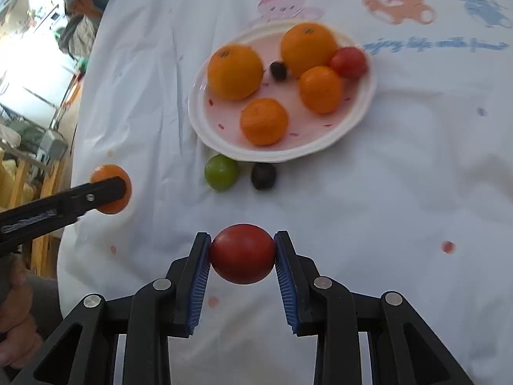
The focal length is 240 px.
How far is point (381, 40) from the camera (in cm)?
20.3
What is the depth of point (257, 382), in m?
0.134
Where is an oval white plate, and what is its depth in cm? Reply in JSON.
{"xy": [366, 103], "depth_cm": 17.5}
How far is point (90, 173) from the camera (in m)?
0.285
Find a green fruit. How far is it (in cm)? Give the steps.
Location: (222, 172)
Edges: (204, 165), (236, 181)
Size in pixels = √((236 − 204)² + (181 − 165)²) = 36 px
Actual size ≈ 3.3 cm
Depth = focal length × actual size / size in pixels = 240 × 3.3 / 36 = 22.0 cm
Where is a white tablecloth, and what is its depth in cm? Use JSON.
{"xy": [427, 192], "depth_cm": 14.7}
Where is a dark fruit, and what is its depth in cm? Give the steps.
Location: (264, 176)
Edges: (264, 163), (264, 191)
Size in pixels = 191 − 163 = 28 px
Actual size ≈ 2.4 cm
Depth = focal length × actual size / size in pixels = 240 × 2.4 / 28 = 20.6 cm
